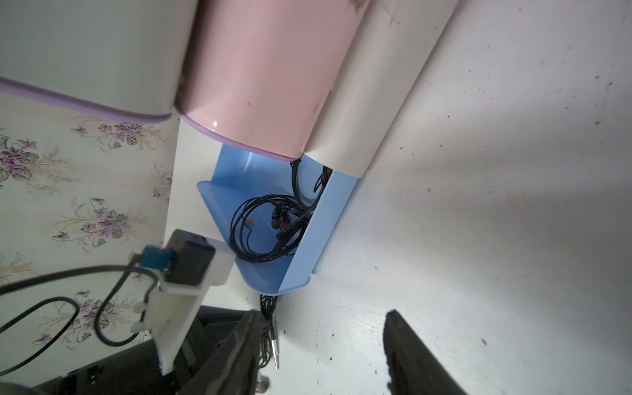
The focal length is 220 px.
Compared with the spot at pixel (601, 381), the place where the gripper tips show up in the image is higher.
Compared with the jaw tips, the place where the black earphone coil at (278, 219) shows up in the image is higher.
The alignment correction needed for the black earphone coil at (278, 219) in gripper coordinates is 1.9in to the left and 2.1in down.
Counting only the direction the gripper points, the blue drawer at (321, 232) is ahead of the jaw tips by 3.9in.
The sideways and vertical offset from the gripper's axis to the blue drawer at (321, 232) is 0.1in to the right and 1.0in down.
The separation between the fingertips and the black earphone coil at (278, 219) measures 7.0in.
